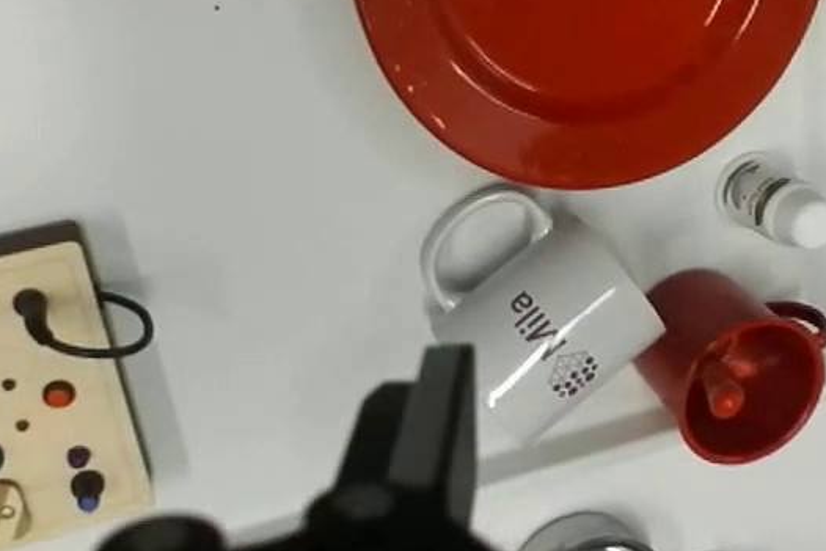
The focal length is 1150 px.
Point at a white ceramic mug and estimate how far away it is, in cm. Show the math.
Pixel: (561, 321)
Opposite edges: (451, 209), (594, 388)
Size in pixels = sqrt((594 - 451)^2 + (388 - 209)^2) = 229 px
True size: about 12.2 cm
Distance from the camera = focal length * true size / size in pixels = 1150 * 12.2 / 229 = 61.3 cm
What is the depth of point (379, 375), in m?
0.629
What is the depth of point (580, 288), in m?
0.567
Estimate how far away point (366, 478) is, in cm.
12.6
